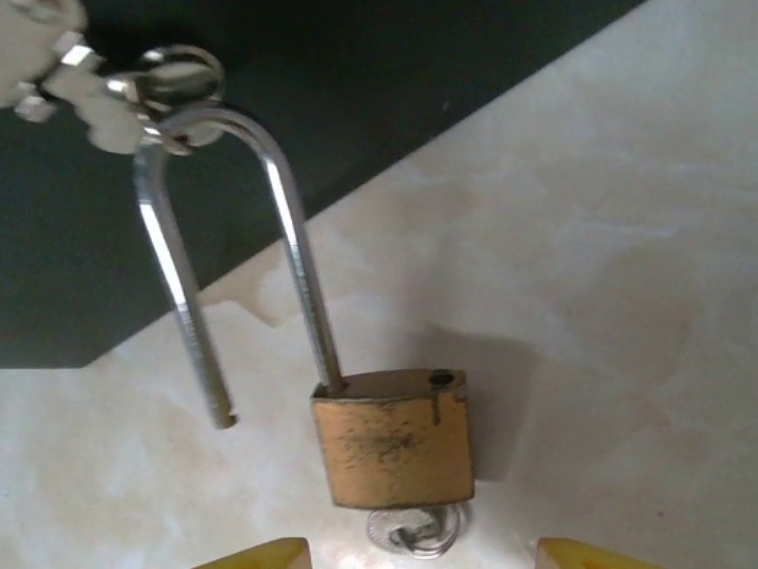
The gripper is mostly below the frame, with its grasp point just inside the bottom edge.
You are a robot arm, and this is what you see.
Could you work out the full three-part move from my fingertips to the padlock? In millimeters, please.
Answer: 6 mm to the left, 8 mm up, 21 mm forward
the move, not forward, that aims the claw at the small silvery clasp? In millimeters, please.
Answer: 43 mm to the left, 71 mm up
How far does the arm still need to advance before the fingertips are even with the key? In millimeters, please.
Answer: 29 mm
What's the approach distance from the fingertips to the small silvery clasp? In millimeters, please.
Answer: 15 mm
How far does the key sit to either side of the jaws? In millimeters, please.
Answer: 1 mm to the left
